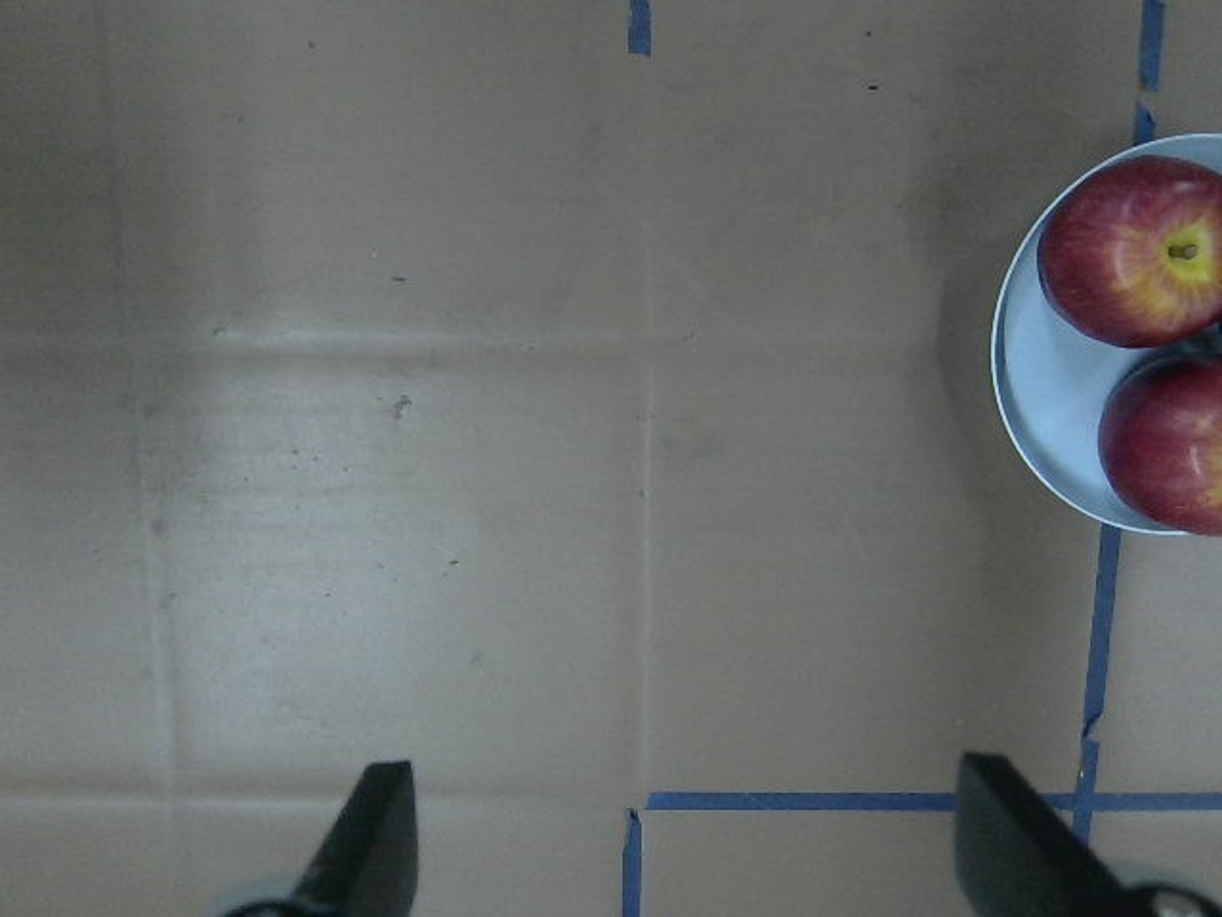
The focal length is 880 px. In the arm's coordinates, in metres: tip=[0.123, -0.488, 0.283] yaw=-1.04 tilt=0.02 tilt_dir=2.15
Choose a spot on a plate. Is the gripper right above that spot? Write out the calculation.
Plate: pixel (1054, 373)
Where the gripper would land: (652, 523)
Offset right in the picture ≈ 0.192 m
Offset up in the picture ≈ 0.070 m
Picture right, in the arm's axes = (cos(yaw), sin(yaw)) = (cos(-1.04), sin(-1.04)) = (0.506, -0.862)
Picture up, in the arm's axes = (-sin(yaw), cos(yaw)) = (0.862, 0.506)
Move = offset right × picture right + offset up × picture up = 0.192 × (0.506, -0.862) + 0.070 × (0.862, 0.506) = (0.157, -0.130) m
Target = tip + move = (0.123, -0.488) + (0.157, -0.130) = (0.280, -0.618) m
Distance to move = √(0.157² + (-0.130)²) = 0.204 m
Lined up (within 0.02 m)? 0.204 ≥ 0.02, so no
